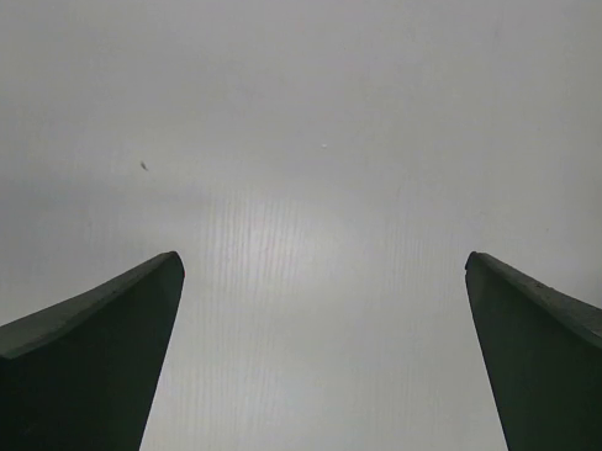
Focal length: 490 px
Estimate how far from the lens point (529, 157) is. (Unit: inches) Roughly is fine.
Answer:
That's 17 inches.
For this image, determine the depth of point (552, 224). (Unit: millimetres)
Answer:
Maybe 453 millimetres.
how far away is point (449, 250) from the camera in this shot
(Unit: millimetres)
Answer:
Somewhere near 415 millimetres.
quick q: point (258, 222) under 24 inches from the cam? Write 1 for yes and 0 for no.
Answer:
1
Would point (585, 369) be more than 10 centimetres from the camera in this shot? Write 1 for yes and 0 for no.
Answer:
0
